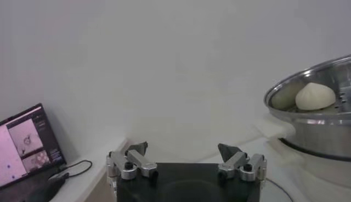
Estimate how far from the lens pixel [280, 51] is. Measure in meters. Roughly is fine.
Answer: 0.62
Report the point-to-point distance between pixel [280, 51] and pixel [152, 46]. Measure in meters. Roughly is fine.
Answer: 0.45
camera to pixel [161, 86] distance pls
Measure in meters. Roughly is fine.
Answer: 0.68
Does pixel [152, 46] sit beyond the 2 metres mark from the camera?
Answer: nope
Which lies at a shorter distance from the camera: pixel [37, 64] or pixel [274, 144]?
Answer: pixel [274, 144]
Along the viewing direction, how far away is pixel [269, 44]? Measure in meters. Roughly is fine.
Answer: 0.62
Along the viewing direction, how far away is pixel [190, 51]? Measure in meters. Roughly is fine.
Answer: 0.65
